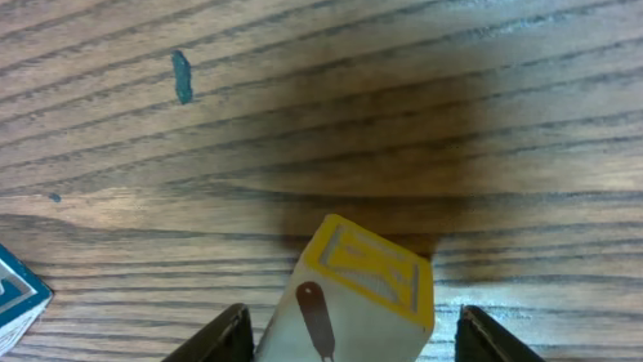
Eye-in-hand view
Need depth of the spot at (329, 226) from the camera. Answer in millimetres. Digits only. 101
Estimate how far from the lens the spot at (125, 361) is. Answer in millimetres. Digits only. 140
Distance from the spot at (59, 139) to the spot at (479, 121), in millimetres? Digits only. 116
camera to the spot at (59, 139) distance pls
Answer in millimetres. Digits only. 125
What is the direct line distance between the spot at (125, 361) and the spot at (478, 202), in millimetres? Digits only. 122
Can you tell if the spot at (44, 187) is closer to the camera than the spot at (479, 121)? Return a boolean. false
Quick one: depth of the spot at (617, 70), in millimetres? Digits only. 85
